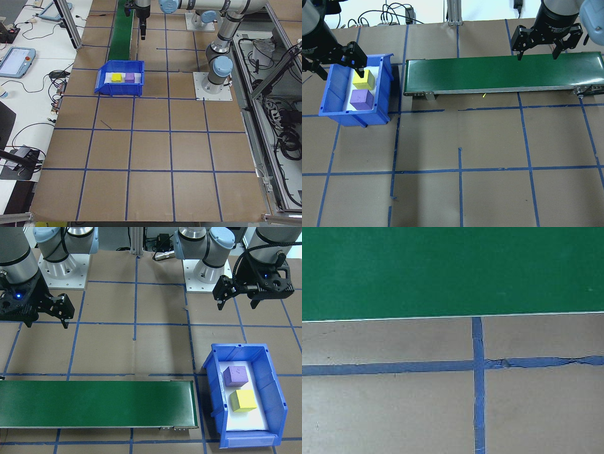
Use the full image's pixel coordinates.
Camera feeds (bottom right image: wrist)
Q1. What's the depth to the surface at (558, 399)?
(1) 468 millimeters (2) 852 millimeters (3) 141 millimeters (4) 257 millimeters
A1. 1

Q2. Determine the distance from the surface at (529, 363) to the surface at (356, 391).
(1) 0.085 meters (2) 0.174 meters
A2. 2

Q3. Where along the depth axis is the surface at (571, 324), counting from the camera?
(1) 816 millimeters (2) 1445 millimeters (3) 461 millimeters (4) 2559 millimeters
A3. 3

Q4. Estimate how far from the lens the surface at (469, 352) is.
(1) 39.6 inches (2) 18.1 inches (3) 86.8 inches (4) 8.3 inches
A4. 2

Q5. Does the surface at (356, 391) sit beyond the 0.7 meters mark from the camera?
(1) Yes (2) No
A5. 2

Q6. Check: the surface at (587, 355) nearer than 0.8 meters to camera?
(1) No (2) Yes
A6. 2

